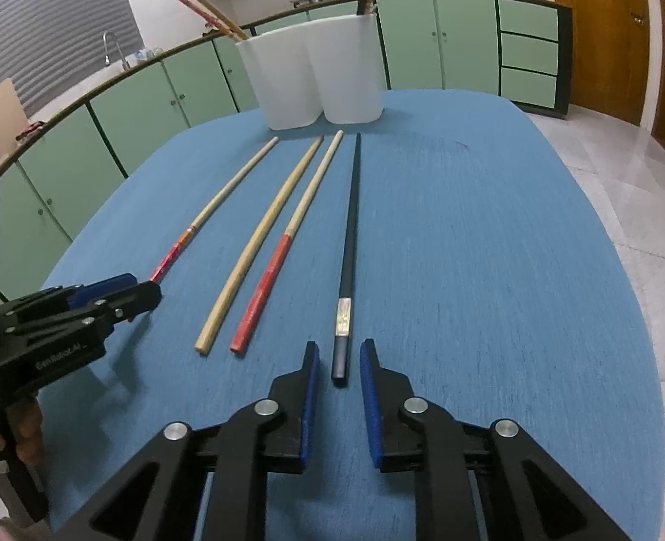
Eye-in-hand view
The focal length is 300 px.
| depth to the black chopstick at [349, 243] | 16.9 cm |
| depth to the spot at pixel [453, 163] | 21.2 cm |
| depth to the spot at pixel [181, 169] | 33.2 cm |
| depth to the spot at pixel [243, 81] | 174.8 cm |
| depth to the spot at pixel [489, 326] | 11.9 cm |
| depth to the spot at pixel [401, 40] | 141.8 cm |
